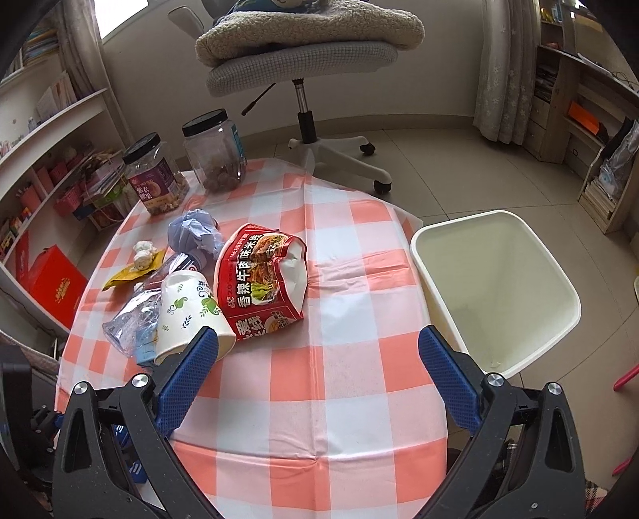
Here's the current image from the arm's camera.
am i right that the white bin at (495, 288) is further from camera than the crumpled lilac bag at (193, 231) yes
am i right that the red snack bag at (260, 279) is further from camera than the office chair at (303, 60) no
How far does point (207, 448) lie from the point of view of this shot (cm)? about 17.3 cm
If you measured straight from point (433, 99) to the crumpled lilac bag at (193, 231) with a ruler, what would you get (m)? about 1.389 m
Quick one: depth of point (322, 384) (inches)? about 8.3 in
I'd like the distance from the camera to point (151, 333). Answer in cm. about 23.3 cm
